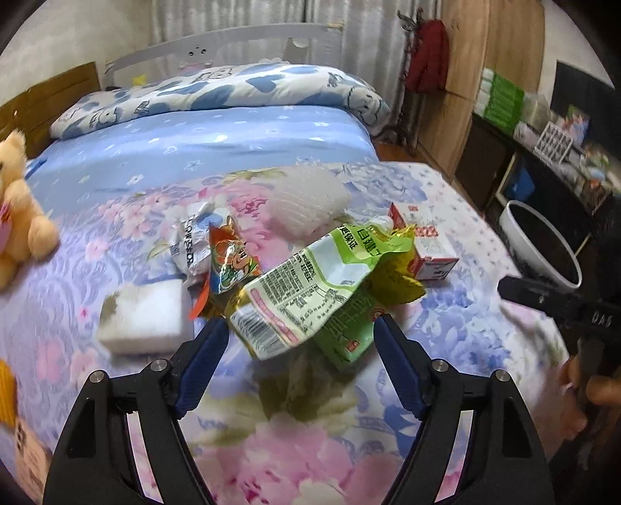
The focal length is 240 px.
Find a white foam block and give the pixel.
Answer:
(143, 316)

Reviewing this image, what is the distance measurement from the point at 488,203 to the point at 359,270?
4.632 feet

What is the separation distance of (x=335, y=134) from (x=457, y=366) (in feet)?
1.834

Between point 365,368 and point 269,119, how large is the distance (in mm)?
741

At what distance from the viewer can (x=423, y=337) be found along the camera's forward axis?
0.172m

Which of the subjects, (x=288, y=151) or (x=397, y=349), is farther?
(x=288, y=151)

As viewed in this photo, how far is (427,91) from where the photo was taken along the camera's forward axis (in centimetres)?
137.6

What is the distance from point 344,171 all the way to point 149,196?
290 mm

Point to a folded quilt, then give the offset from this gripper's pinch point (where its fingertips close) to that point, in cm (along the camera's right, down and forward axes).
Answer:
(233, 89), offset (-26.2, -70.1, 63.7)

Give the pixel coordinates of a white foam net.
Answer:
(307, 201)

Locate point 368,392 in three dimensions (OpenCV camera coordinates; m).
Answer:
(0.049, 0.096, 0.144)

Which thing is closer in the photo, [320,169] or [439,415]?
[439,415]

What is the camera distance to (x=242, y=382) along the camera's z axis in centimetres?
14.6

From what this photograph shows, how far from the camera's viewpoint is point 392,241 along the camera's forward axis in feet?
0.479

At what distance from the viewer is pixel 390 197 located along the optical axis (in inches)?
11.87

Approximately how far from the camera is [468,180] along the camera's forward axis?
1.208 metres

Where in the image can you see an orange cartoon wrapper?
[233, 256]

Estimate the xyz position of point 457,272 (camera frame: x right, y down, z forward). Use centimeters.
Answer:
(17.3, 1.9, 21.8)

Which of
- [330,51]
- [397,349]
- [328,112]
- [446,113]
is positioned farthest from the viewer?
[446,113]

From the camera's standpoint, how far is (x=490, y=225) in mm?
1005

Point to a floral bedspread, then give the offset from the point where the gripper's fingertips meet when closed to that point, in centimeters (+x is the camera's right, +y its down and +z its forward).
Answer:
[310,446], offset (0.8, 8.8, -1.3)

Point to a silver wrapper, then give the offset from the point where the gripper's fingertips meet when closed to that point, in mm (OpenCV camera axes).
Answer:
(190, 241), offset (-88, -46, 50)

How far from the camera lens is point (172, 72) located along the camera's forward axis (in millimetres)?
1171
